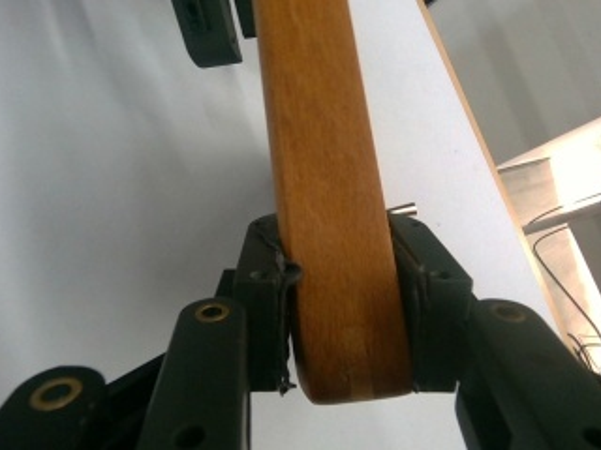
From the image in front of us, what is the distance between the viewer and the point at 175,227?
206 millimetres

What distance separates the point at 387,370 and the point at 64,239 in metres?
0.152

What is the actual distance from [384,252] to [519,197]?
2242 mm

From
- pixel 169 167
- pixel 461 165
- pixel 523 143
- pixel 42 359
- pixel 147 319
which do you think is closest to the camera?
pixel 42 359

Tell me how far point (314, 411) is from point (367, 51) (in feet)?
0.982

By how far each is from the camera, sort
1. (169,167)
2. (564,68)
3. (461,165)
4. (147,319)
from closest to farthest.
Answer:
(147,319)
(169,167)
(461,165)
(564,68)

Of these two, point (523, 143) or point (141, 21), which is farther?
point (523, 143)

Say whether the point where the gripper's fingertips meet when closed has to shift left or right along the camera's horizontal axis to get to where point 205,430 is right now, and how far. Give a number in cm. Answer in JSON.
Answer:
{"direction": "left", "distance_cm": 2.0}

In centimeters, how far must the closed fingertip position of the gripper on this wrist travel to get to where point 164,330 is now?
11.1

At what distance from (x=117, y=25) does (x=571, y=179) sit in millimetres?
2971

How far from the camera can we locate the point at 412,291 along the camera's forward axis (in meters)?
0.081

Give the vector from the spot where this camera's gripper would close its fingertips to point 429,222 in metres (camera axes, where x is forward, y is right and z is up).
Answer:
(0.225, 0.098, 0.009)

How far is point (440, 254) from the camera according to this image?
0.086 metres

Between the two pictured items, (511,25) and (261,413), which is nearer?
(261,413)

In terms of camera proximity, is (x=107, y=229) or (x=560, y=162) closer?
(x=107, y=229)

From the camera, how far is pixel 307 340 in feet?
0.270

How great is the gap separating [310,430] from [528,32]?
179.5cm

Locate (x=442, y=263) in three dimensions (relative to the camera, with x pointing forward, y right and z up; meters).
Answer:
(0.082, 0.028, -0.008)

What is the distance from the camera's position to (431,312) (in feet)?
0.252

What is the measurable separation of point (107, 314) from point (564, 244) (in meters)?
2.560

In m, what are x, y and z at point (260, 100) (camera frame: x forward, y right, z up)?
(0.271, -0.027, 0.083)

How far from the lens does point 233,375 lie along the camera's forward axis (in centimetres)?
5.7

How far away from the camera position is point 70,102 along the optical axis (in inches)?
7.70

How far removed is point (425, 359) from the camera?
79mm

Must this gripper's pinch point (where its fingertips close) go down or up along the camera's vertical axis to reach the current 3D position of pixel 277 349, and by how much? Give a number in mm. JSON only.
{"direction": "down", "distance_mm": 17}

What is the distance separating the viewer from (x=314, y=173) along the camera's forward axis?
8.9cm

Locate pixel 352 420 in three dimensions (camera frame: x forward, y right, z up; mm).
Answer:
(228, 29, -110)
